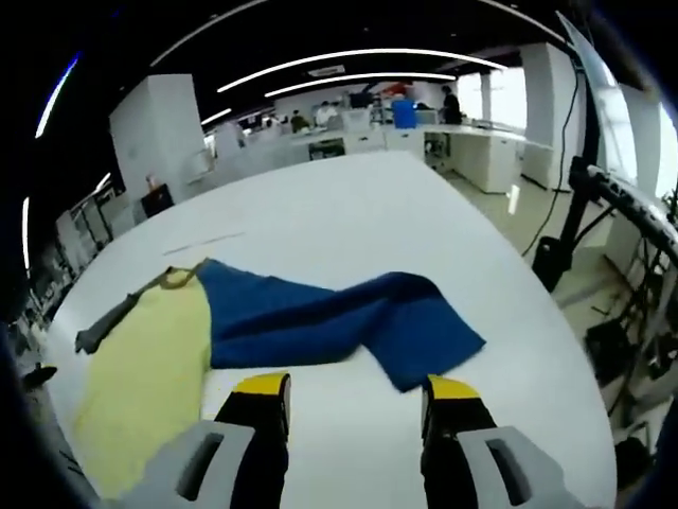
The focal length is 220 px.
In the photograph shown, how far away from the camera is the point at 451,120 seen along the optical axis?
3269 millimetres

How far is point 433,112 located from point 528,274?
3374mm

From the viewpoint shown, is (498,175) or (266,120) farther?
(266,120)

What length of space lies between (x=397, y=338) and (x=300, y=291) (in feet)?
0.408

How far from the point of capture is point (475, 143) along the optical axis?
216.7 centimetres

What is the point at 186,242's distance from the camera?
462 mm

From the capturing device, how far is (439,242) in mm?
296

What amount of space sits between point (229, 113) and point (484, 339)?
6697 mm

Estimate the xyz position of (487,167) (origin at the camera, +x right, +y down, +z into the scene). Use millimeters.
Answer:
(1618, -1254, 2080)

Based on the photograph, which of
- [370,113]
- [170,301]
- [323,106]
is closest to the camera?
[170,301]

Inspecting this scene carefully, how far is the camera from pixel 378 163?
0.690 metres

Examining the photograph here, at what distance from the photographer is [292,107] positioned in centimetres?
482.7

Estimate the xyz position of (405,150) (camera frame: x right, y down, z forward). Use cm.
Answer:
(53.9, -121.4, 193.5)

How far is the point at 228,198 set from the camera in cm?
69.0

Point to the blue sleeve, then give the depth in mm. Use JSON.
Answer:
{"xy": [350, 323], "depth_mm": 203}

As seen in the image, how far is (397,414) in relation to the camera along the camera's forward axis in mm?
139

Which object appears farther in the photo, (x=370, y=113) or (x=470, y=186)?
(x=470, y=186)

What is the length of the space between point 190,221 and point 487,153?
9.208ft
